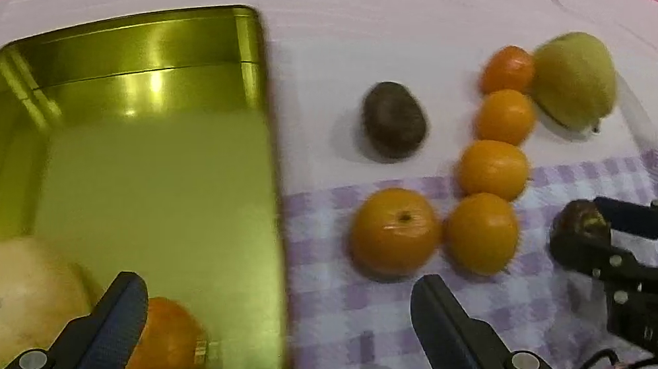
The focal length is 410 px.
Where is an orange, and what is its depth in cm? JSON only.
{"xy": [394, 235], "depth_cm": 16.7}
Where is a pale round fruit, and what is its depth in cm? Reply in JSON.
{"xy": [17, 298], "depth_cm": 13.8}
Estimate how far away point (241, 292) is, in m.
0.186
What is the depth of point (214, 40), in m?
0.233
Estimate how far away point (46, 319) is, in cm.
14.2
